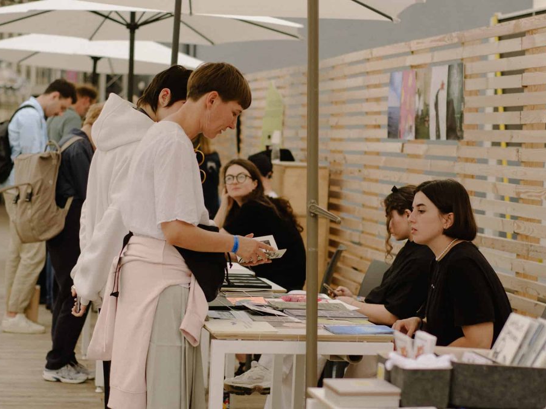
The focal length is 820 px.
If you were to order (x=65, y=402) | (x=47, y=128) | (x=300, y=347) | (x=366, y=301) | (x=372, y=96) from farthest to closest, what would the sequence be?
1. (x=47, y=128)
2. (x=372, y=96)
3. (x=65, y=402)
4. (x=366, y=301)
5. (x=300, y=347)

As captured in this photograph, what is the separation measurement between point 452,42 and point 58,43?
462cm

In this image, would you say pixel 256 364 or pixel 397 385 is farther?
pixel 256 364

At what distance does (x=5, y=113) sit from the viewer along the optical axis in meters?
23.3

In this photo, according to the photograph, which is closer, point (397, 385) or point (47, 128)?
point (397, 385)

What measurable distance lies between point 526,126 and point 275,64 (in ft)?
22.2

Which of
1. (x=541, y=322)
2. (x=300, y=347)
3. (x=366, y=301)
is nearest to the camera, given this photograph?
(x=541, y=322)

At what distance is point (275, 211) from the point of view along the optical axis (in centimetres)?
502

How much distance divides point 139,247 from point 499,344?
1.24 meters

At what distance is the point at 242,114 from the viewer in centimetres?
1129

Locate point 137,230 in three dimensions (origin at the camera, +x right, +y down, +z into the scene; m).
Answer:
(-0.46, 0.09, 2.79)

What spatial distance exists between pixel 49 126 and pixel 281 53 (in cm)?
359

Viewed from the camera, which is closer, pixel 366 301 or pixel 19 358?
pixel 366 301

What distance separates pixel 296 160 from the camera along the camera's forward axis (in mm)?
9051

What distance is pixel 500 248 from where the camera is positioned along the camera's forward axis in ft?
15.9

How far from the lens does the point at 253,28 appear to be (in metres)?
6.66

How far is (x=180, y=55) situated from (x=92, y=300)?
5.88 meters

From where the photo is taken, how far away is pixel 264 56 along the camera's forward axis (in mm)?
11702

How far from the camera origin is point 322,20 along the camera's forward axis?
9.05m

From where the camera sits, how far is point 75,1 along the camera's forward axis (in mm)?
5873

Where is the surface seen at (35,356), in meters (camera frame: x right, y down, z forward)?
(-1.72, 1.10, 5.94)

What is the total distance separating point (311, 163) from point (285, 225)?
2.39m

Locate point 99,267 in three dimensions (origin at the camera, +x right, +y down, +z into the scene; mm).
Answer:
(-707, 257, 3341)
